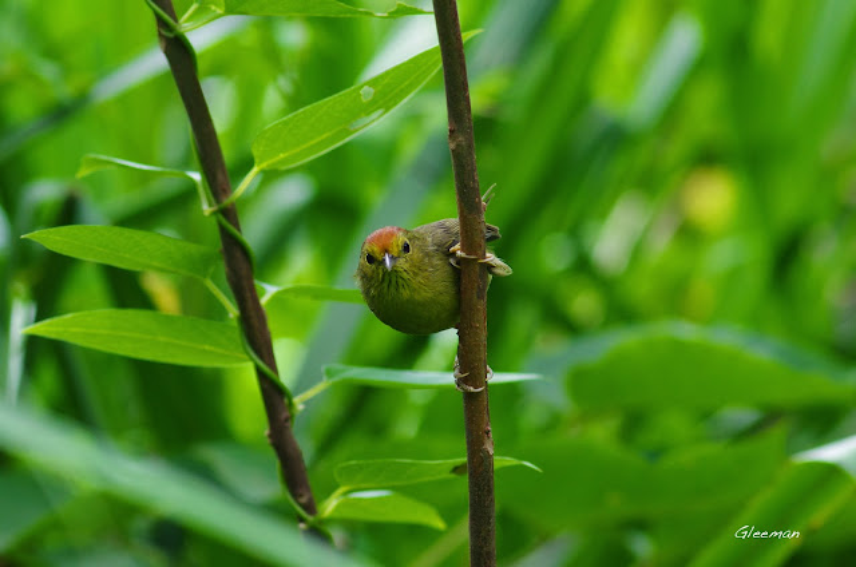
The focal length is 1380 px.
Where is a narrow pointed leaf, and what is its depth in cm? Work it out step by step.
Location: (341, 115)
Opposite edges: (256, 163), (475, 32)
Apparent span = √((475 - 256)² + (163 - 32)²) = 255 px
True span ≈ 8.1 cm
Depth = focal length × true span / apparent span = 1380 × 8.1 / 255 = 43.8 cm
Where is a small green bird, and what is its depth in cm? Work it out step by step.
Location: (417, 274)
Opposite edges: (363, 294), (499, 236)
Apparent span = √((499 - 363)² + (294 - 236)²) = 148 px
True span ≈ 5.5 cm
Depth = focal length × true span / apparent span = 1380 × 5.5 / 148 = 51.3 cm
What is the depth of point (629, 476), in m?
0.64
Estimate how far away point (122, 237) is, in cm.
43.4
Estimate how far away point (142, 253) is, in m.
0.44
